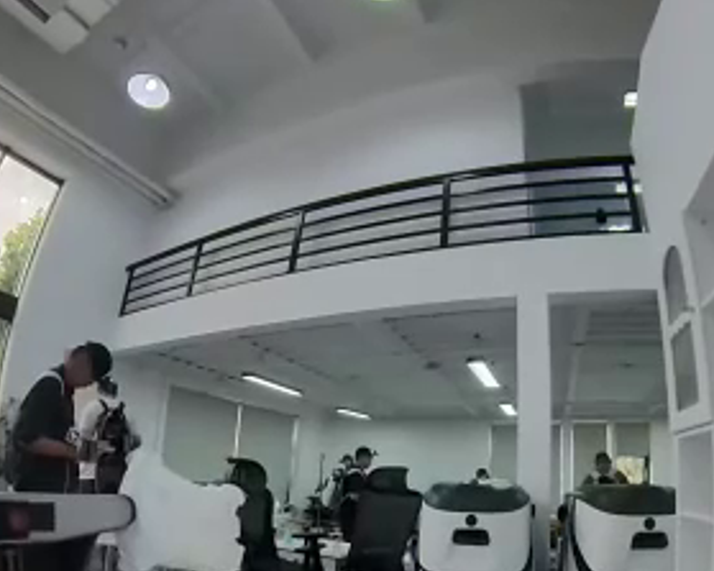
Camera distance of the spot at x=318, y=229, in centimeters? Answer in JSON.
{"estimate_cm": 392.3}

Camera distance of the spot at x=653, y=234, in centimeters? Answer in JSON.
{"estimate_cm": 211.5}

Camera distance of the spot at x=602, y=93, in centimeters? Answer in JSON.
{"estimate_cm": 355.2}

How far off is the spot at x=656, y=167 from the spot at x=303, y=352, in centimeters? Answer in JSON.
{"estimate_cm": 402.4}

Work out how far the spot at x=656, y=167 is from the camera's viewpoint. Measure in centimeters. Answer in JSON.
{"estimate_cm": 198.1}

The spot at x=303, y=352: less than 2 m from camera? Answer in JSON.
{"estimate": false}

